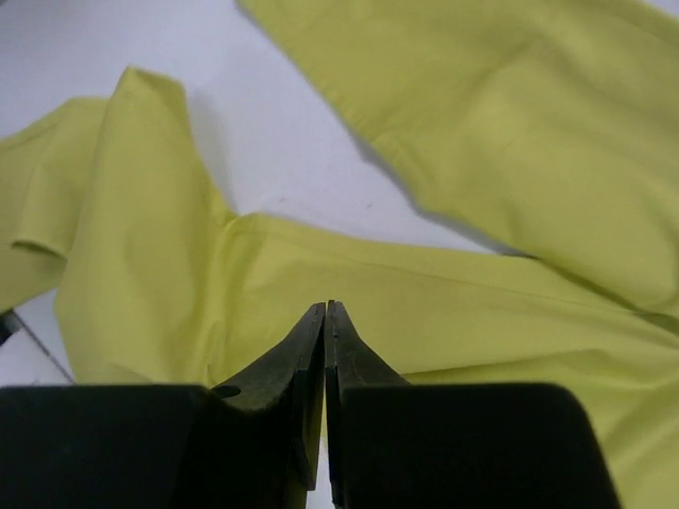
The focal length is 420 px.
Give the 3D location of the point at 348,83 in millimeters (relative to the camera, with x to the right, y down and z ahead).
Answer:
(6, -155, 372)

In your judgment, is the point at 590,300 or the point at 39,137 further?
the point at 39,137

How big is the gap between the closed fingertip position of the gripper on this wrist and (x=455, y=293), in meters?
0.161

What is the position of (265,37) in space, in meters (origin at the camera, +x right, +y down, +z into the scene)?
(-0.075, -0.217, 0.410)

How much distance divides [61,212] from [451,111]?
310 millimetres

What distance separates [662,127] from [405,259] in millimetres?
224

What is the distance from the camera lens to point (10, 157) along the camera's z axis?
0.409 meters

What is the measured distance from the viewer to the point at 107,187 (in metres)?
0.271

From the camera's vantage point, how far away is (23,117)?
0.426 metres

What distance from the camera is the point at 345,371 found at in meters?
0.084

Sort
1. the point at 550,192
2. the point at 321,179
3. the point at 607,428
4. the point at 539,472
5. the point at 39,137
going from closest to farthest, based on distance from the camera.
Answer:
the point at 539,472
the point at 607,428
the point at 550,192
the point at 321,179
the point at 39,137

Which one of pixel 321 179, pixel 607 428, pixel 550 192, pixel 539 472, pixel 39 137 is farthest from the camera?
pixel 39 137

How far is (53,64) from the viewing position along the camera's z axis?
17.55 inches

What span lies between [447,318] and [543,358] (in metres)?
0.064

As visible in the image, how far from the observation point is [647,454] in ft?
0.813

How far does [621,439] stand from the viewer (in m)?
0.248

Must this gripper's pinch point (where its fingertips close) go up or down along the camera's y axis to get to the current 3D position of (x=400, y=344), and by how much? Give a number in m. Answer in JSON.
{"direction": "down", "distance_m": 0.039}

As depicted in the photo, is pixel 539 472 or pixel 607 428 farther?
pixel 607 428

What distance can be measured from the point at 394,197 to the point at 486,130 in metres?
0.084

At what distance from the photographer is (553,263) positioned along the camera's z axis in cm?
28.5

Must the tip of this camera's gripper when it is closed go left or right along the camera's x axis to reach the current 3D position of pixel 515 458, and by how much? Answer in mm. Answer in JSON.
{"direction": "right", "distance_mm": 18}

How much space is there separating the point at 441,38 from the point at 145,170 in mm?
275

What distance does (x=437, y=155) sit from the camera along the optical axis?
320mm

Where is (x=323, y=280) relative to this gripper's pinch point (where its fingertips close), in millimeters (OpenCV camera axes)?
(-8, -2, 162)

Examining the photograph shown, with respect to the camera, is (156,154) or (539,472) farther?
(156,154)

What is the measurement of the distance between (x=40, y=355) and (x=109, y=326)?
0.136 meters

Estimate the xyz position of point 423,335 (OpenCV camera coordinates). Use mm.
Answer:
(55, 52, 282)
